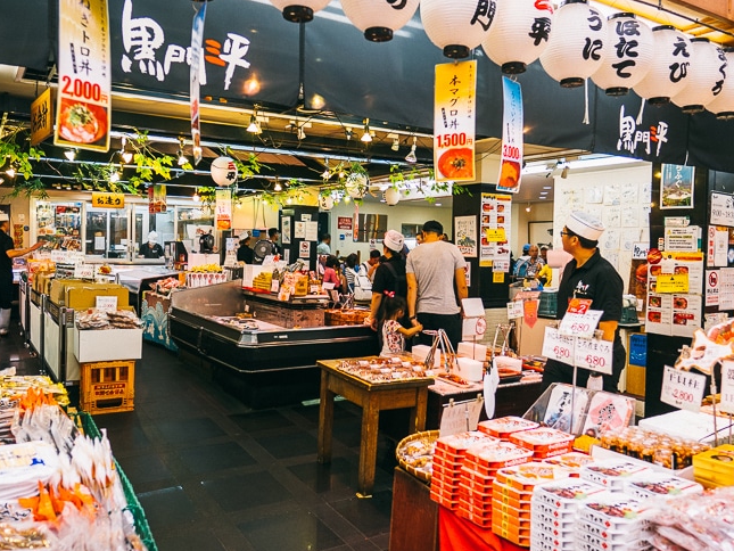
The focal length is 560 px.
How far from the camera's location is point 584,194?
1192 centimetres

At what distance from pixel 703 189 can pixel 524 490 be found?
556 centimetres

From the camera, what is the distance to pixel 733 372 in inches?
108

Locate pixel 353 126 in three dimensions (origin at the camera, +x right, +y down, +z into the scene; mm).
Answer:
(-203, -2165, 8148)

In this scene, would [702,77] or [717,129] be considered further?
[717,129]

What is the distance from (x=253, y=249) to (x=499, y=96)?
8.78m

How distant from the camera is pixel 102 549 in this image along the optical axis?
1.31m

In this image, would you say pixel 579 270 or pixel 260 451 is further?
pixel 260 451

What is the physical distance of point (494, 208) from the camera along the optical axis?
30.3 ft

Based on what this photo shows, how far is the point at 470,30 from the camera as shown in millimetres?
2922

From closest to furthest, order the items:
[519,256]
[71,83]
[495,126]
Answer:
1. [71,83]
2. [495,126]
3. [519,256]

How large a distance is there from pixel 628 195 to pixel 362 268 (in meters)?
6.06

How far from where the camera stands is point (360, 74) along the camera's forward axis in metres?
3.91

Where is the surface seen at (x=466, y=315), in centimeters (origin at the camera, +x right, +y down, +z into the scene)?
(85, 35, 485)

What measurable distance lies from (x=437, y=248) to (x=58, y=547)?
4864mm

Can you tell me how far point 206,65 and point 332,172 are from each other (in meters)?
8.08

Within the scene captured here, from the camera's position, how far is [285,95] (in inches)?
142

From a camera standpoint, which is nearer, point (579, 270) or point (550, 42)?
point (550, 42)

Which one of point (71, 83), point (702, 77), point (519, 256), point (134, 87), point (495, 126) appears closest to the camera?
point (71, 83)

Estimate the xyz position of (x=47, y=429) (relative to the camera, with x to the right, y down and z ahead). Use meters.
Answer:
(-1.27, 0.61, 2.18)

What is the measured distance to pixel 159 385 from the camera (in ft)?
22.9

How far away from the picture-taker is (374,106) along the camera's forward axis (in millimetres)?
3998

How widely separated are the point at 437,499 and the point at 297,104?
8.40ft
